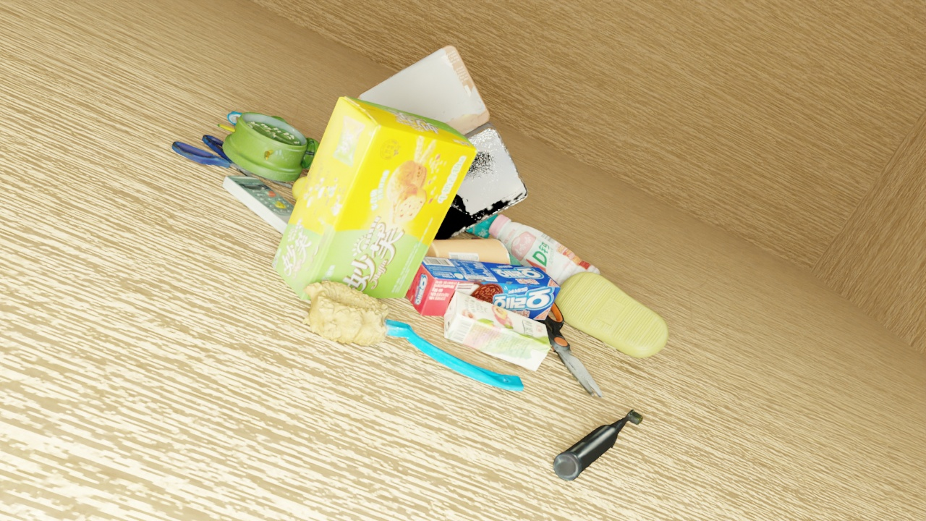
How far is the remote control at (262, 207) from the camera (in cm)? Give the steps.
Edges: (225, 176), (287, 224)
Real size parallel to the image plane ≈ 10.0 cm
Size in the image = √((287 - 225)² + (224 - 176)²) = 78 px
Focal length ≈ 660 px
Depth = focal length · real size / size in the image = 660 · 10.0 / 78 = 84.6 cm
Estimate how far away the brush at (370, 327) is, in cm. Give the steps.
Edges: (309, 310), (522, 381)
Real size parallel to the image plane ≈ 23.2 cm
Size in the image = √((522 - 309)² + (381 - 310)²) = 225 px
Depth = focal length · real size / size in the image = 660 · 23.2 / 225 = 68.1 cm
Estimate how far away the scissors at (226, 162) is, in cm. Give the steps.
Edges: (173, 150), (292, 182)
Real size parallel to the image plane ≈ 17.4 cm
Size in the image = √((292 - 173)² + (182 - 150)²) = 123 px
Depth = focal length · real size / size in the image = 660 · 17.4 / 123 = 93.4 cm
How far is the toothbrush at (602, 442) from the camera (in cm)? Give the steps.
Edges: (557, 475), (633, 409)
Real size parallel to the image plane ≈ 10.5 cm
Size in the image = √((633 - 557)² + (475 - 409)²) = 101 px
Depth = focal length · real size / size in the image = 660 · 10.5 / 101 = 68.6 cm
